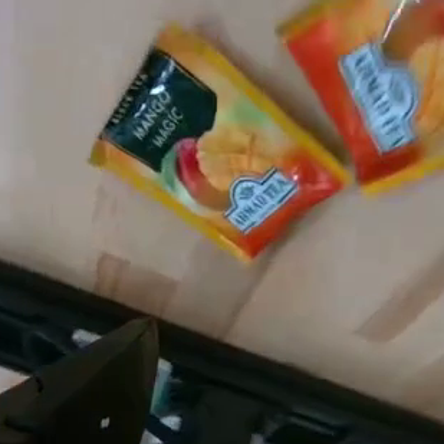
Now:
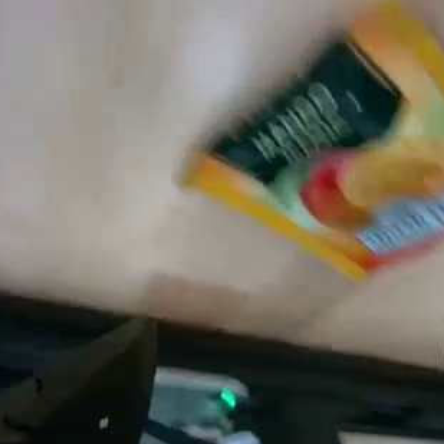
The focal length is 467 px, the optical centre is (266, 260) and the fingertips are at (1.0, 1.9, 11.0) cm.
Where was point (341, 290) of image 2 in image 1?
[246, 284]
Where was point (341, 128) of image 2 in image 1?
[184, 121]
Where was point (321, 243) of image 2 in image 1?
[207, 225]
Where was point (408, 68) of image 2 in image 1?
[210, 74]
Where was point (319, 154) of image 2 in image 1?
[174, 140]
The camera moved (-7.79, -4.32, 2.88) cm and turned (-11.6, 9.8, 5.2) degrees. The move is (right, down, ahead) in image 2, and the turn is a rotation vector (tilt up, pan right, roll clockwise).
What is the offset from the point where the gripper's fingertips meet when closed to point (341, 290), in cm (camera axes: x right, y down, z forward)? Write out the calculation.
Same point in image 1: (246, 284)
Lens distortion: small
Corrected for the turn = (246, 284) rotated by (11.6, -9.8, -5.2) degrees = (162, 194)
Disparity in x = 162 - 341 = -179 px
Pixels from centre = 162 - 266 = -104 px
Depth = (focal length * move right - pixels from centre * move ahead) / disparity = (467 * (-7.79) - (-104) * 2.88) / (-179) = (-3637.93 - (-299.52)) / (-179) = -3338.41 / (-179) = 18.7 cm
Right of the camera = (x - centre x) * depth / focal length = (341 - 266) * 18.7 / 467 = 3.0 cm
Down from the camera = (y - centre y) * depth / focal length = (290 - 260) * 18.7 / 467 = 1.2 cm
From the fingertips = (right, down, depth) - fingertips = (3.0, 1.2, 18.7) - (1.0, 1.9, 11.0) = (2.0, -0.7, 7.7) cm
Between the fingers? no
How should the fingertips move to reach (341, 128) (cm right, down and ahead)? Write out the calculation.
Same point in image 1: (184, 121)
Lens distortion: small
Corrected for the turn = (184, 121) rotated by (11.6, -9.8, -5.2) degrees = (68, 13)
Disparity in x = 68 - 341 = -273 px
Pixels from centre = 68 - 266 = -198 px
Depth = (focal length * move right - pixels from centre * move ahead) / disparity = (467 * (-7.79) - (-198) * 2.88) / (-273) = (-3637.93 - (-570.24)) / (-273) = -3067.69 / (-273) = 11.2 cm
Right of the camera = (x - centre x) * depth / focal length = (341 - 266) * 11.2 / 467 = 1.8 cm
Down from the camera = (y - centre y) * depth / focal length = (128 - 260) * 11.2 / 467 = -3.2 cm
From the fingertips = (right, down, depth) - fingertips = (1.8, -3.2, 11.2) - (1.0, 1.9, 11.0) = (0.8, -5.1, 0.2) cm
Between the fingers? no
